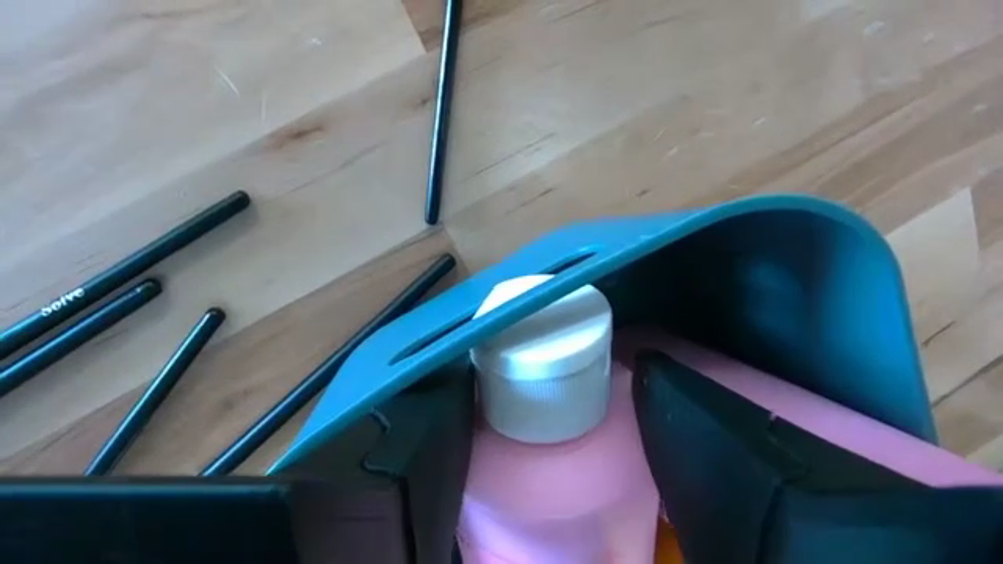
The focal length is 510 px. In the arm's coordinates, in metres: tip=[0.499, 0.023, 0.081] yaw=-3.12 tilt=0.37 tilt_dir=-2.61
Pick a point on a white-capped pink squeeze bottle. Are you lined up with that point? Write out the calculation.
White-capped pink squeeze bottle: pixel (541, 472)
Where the gripper would land: (551, 374)
Error right in the image ≈ -0.008 m
Error up in the image ≈ -0.013 m
Image right, in the arm's axes = (cos(yaw), sin(yaw)) = (cos(-3.12), sin(-3.12)) = (-1.000, -0.022)
Image up, in the arm's axes = (-sin(yaw), cos(yaw)) = (0.022, -1.000)
Move = error right × image right + error up × image up = -0.008 × (-1.000, -0.022) + (-0.013) × (0.022, -1.000) = (0.008, 0.013) m
Target = tip + move = (0.499, 0.023) + (0.008, 0.013) = (0.507, 0.036) m
Length of the move = √(0.008² + 0.013²) = 0.015 m
Lined up (within 0.02 m)? 0.015 < 0.02, so yes
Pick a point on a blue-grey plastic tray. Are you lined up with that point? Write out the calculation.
Blue-grey plastic tray: pixel (784, 267)
Where the gripper would land: (551, 374)
Error right in the image ≈ 0.058 m
Error up in the image ≈ 0.021 m
Image right, in the arm's axes = (cos(yaw), sin(yaw)) = (cos(-3.12), sin(-3.12)) = (-1.000, -0.022)
Image up, in the arm's axes = (-sin(yaw), cos(yaw)) = (0.022, -1.000)
Move = error right × image right + error up × image up = 0.058 × (-1.000, -0.022) + 0.021 × (0.022, -1.000) = (-0.058, -0.022) m
Target = tip + move = (0.499, 0.023) + (-0.058, -0.022) = (0.441, 0.001) m
Length of the move = √((-0.058)² + (-0.022)²) = 0.062 m
Lined up (within 0.02 m)? 0.062 ≥ 0.02, so no
